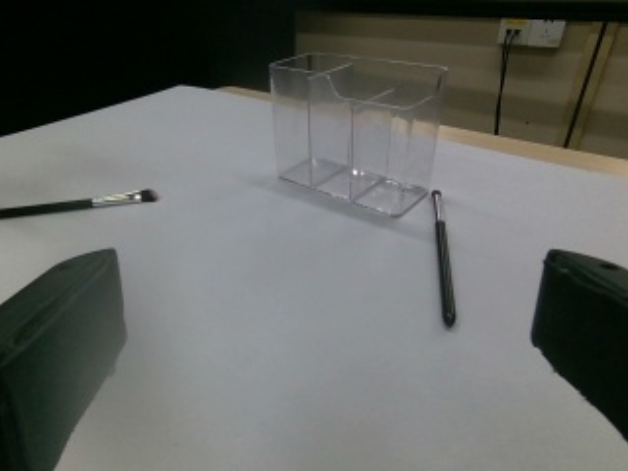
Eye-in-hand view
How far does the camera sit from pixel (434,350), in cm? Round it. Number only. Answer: 22
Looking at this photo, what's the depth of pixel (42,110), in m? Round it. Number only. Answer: 0.85
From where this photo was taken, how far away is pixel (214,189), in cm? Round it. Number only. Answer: 38
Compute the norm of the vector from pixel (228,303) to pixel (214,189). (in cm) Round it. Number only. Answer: 15
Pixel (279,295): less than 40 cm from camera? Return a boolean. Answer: True
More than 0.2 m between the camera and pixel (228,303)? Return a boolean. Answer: True
